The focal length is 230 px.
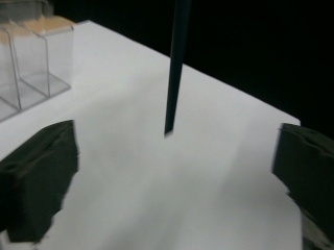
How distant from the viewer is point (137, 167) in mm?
250

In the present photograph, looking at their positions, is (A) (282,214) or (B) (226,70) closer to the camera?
(A) (282,214)

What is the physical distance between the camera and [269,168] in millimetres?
315

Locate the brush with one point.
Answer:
[176, 67]

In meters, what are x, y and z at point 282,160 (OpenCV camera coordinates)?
(0.045, 0.014, 0.090)

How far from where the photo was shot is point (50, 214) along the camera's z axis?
0.072 m

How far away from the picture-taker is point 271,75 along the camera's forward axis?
559mm

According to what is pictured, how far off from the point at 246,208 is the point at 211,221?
5.0cm

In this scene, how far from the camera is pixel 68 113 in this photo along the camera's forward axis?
11.04 inches

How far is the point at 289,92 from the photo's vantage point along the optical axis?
1.846 ft

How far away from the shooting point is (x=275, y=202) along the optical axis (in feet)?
0.891

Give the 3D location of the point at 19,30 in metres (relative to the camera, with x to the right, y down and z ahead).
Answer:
(-0.141, -0.090, 0.207)

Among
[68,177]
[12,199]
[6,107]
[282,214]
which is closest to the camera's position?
[12,199]

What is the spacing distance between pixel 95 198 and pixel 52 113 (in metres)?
0.130

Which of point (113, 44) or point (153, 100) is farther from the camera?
point (113, 44)

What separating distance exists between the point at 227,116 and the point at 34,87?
287mm

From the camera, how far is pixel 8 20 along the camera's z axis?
0.244m

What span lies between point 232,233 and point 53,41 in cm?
27.9
